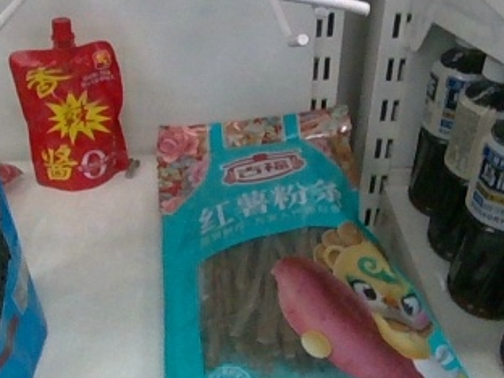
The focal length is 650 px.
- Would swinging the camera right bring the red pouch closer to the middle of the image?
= no
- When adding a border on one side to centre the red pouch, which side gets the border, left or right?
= left
